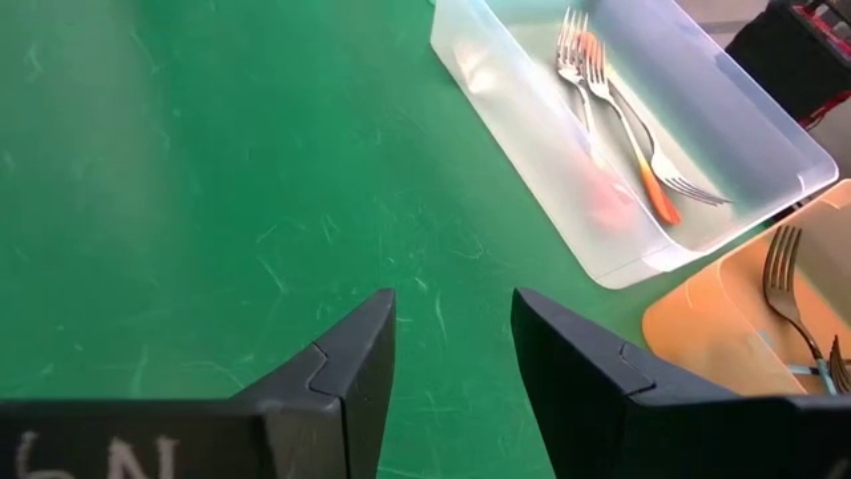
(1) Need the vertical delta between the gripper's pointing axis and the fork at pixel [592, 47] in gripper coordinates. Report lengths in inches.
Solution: up by 3.2
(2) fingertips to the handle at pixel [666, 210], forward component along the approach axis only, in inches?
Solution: 7.9
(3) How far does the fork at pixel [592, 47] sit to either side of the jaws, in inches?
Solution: right by 5.5
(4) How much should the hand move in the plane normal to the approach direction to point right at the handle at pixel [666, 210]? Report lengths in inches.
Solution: right by 6.4 and down by 1.3
